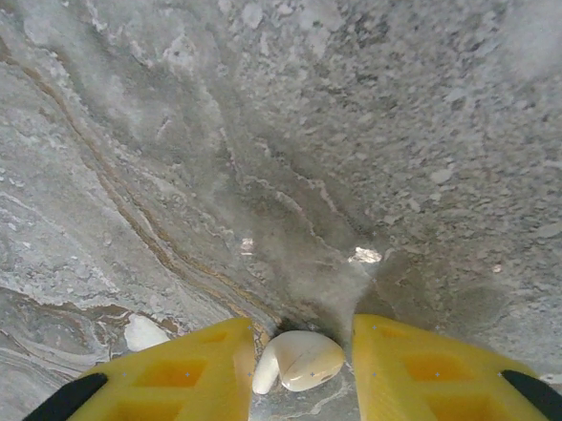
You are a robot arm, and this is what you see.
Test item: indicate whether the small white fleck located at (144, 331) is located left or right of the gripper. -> Left
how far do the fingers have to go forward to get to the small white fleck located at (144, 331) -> 18 mm
